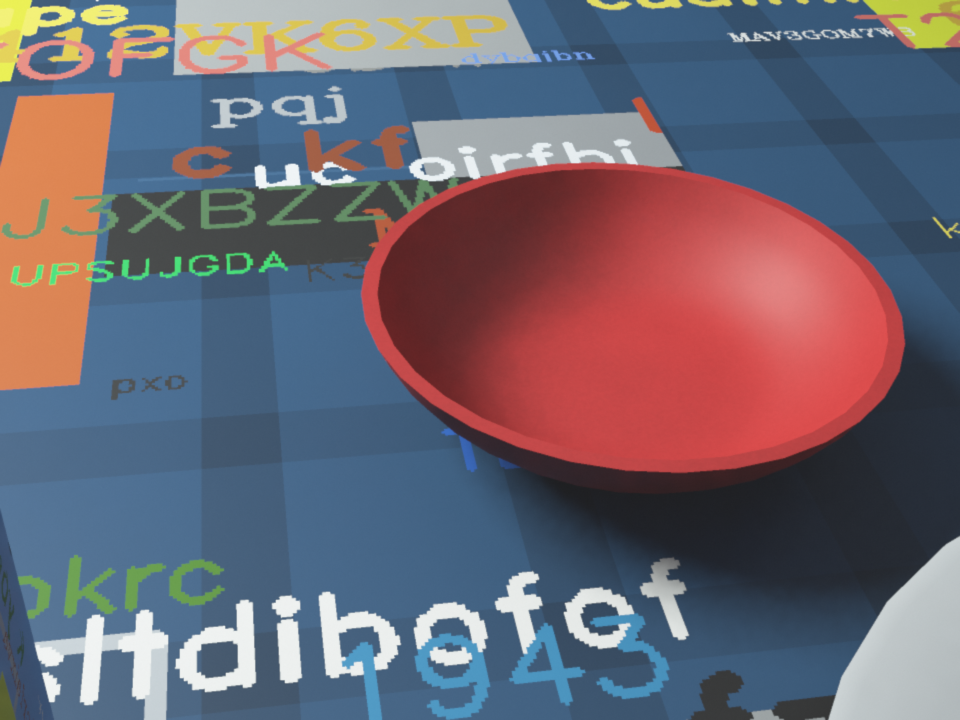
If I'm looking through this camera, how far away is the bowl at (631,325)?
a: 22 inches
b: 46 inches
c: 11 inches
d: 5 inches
c

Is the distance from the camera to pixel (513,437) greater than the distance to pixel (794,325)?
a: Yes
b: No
b

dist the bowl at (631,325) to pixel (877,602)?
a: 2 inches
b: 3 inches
b

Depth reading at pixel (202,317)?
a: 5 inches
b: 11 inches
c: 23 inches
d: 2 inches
b

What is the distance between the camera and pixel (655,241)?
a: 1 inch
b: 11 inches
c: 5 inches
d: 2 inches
b

